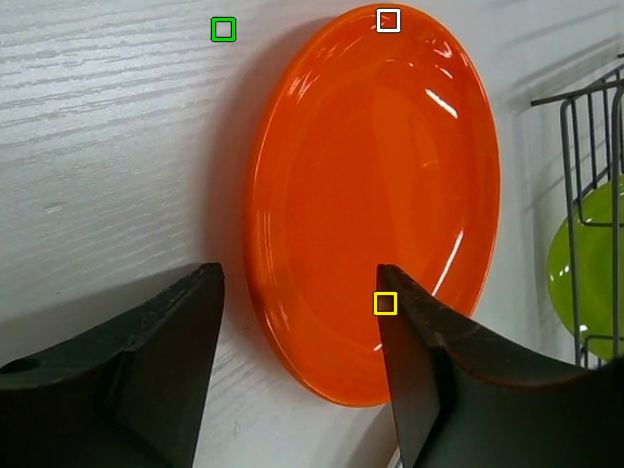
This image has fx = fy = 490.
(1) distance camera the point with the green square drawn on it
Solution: 0.144 m
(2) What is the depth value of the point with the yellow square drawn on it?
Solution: 0.127 m
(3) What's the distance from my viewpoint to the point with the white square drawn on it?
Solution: 0.172 m
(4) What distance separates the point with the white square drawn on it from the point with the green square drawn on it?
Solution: 0.062 m
